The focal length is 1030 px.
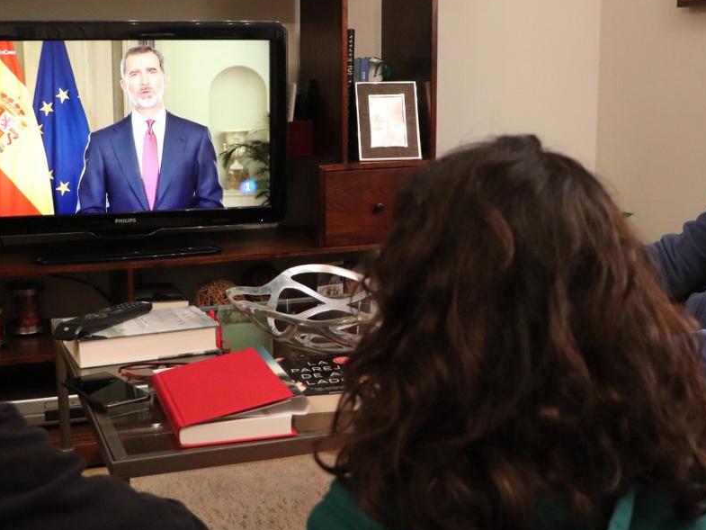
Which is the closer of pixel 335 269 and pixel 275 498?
pixel 335 269

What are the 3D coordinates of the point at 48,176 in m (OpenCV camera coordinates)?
(-0.88, -0.25, 2.94)

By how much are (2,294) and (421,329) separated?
2.68 m

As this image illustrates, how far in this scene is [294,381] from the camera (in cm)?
180

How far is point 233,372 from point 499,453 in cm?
93

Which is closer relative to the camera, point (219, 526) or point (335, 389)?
point (335, 389)

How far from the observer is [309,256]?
10.5 feet

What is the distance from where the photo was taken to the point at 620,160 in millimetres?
3733

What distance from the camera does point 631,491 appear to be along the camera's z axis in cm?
83

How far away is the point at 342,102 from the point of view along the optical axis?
306cm

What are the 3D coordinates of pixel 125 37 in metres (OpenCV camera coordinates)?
(-0.65, -0.65, 2.91)

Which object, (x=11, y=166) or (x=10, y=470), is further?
(x=11, y=166)

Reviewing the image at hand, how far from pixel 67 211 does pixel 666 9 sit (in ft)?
6.71

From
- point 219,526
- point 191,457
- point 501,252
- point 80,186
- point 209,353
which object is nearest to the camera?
point 501,252

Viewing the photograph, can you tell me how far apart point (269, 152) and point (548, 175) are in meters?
2.37

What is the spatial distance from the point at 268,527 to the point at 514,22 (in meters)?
2.04

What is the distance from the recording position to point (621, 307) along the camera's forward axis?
0.82 m

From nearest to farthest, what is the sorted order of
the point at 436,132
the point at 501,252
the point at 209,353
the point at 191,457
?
the point at 501,252, the point at 191,457, the point at 209,353, the point at 436,132

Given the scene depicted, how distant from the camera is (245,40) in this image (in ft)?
9.90

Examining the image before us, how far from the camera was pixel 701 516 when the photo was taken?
0.86 meters

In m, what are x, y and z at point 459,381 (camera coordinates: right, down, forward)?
(0.08, 0.09, 0.80)

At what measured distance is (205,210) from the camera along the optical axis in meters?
3.11

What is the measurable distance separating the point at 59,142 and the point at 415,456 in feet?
7.66
